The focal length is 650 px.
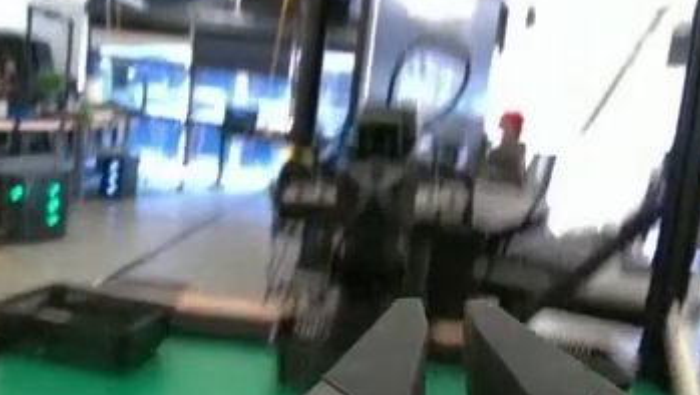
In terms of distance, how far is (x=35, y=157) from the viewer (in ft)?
15.236

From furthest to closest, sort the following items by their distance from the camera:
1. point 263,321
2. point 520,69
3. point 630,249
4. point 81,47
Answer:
point 81,47
point 520,69
point 263,321
point 630,249

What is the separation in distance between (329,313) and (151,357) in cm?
19.6

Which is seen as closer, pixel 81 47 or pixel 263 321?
pixel 263 321

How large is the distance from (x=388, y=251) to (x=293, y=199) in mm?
171

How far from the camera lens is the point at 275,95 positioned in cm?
533.6

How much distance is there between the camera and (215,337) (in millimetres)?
764

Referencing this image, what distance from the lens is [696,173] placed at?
2.387 ft

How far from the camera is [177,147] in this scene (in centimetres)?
536.6

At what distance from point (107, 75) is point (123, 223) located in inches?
46.37

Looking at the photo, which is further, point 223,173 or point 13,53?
point 223,173

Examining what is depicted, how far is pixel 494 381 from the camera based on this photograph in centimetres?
8.3

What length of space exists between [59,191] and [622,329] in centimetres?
443.2

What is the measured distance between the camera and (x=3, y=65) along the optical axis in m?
4.673

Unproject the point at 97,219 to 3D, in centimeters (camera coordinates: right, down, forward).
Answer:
(-201.5, 18.1, 528.2)

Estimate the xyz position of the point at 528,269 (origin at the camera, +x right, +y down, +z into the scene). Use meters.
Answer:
(0.285, 0.115, 1.019)

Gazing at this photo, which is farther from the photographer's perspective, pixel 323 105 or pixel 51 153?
pixel 51 153

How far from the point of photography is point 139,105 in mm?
5308

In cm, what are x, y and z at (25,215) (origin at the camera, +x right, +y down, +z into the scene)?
(-218.9, 12.6, 447.2)

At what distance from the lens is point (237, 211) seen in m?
5.542

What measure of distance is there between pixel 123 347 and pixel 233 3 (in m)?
4.924

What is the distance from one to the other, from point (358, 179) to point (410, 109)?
0.405 ft

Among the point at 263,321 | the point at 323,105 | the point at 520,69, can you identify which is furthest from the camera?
the point at 520,69
